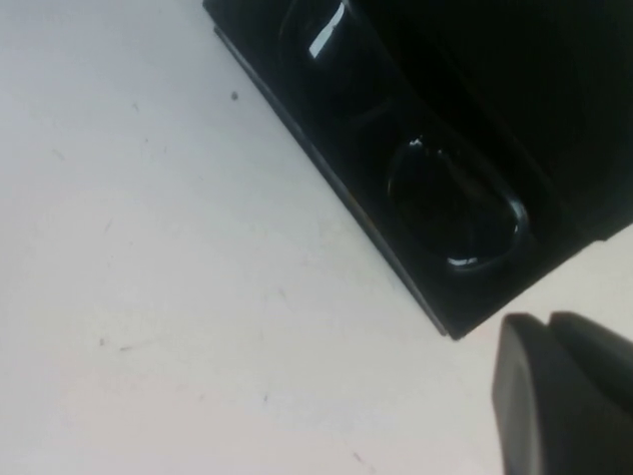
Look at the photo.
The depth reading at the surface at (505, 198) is 23.4 cm.
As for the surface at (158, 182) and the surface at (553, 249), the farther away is the surface at (158, 182).
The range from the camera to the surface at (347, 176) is 24.6 cm.
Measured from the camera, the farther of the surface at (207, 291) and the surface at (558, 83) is the surface at (207, 291).
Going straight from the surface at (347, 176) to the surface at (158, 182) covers 8.9 cm.
